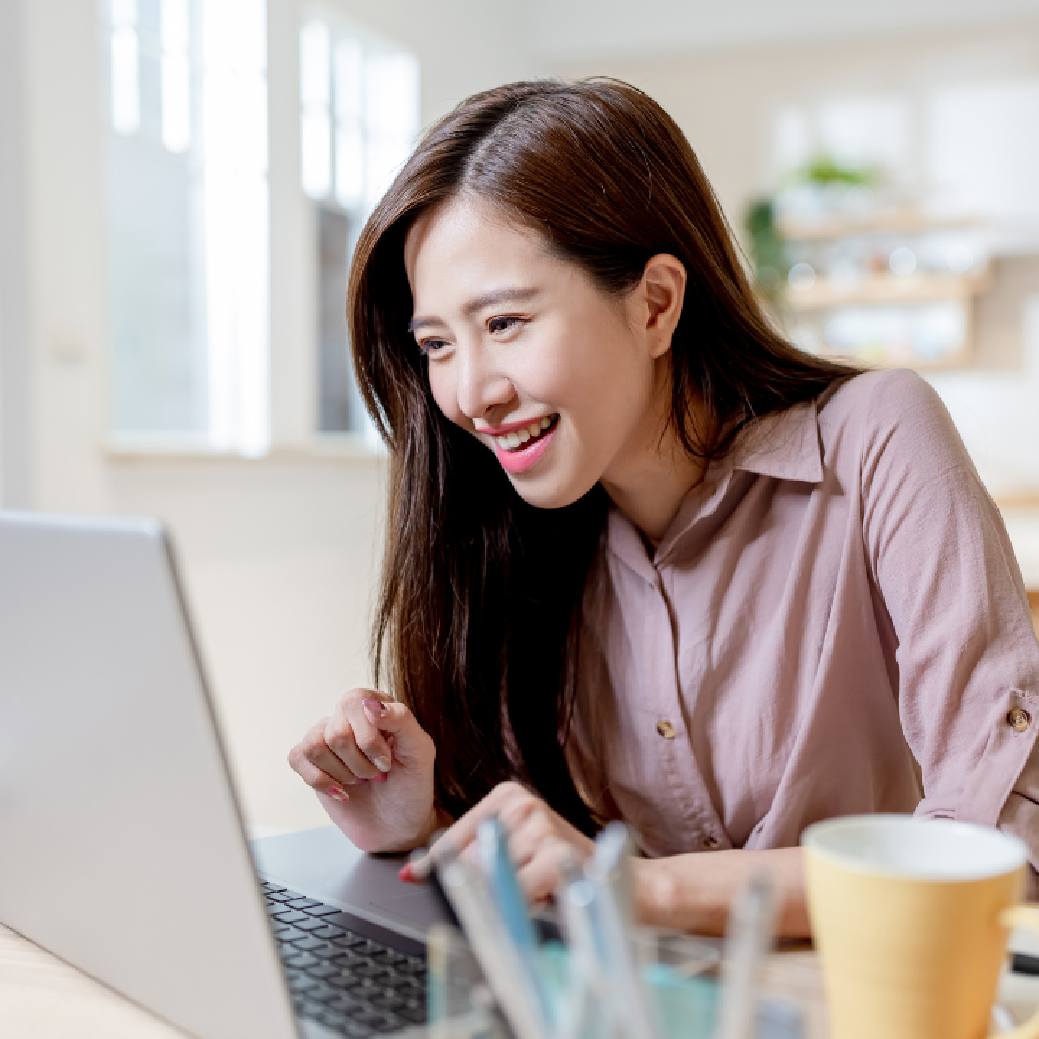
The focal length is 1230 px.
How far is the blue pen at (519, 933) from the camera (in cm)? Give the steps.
Edge pixels: (484, 820), (547, 1024)
True span across the line of sight ≈ 6.9 cm
Span in pixels = √((547 − 484)² + (1024 − 820)²) = 214 px
Distance = focal length × true span / span in pixels = 1230 × 6.9 / 214 = 39.7 cm
